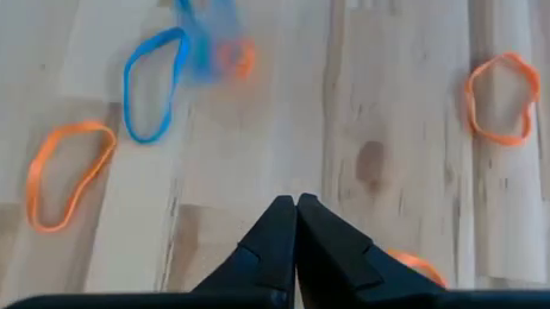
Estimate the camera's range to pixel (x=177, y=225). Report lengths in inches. ~9 inches
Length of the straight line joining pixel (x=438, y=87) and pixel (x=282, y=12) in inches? ~4 inches
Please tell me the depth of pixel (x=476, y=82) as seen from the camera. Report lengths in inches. ~10 inches
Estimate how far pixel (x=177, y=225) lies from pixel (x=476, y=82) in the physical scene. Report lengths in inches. ~8 inches
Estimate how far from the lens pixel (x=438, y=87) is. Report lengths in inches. ~10 inches
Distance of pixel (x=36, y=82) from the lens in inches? ~9 inches
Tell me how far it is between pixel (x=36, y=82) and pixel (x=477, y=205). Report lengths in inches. ~11 inches
